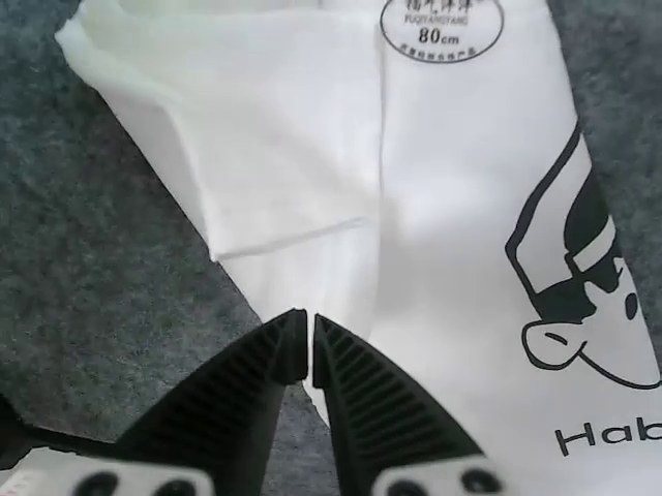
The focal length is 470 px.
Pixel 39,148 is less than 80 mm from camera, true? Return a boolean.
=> False
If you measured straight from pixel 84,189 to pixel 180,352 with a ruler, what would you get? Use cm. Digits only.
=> 8.4
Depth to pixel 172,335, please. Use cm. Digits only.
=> 21.3
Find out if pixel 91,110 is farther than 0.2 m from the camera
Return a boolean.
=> False
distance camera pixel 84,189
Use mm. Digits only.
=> 180
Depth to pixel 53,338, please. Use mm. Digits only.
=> 216
